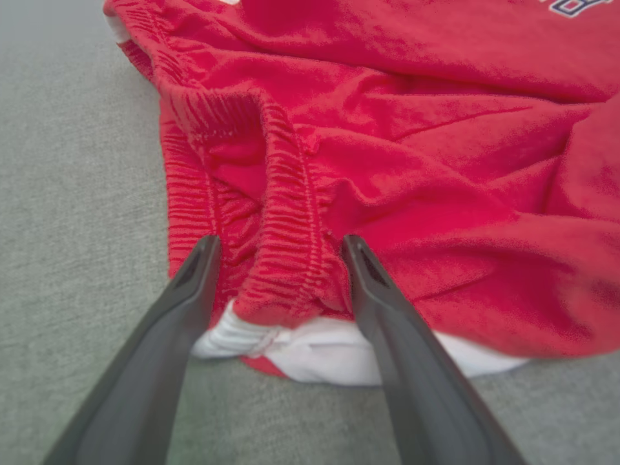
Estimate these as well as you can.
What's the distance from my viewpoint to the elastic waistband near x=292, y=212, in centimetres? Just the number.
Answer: 9.8
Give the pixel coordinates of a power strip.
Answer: not visible
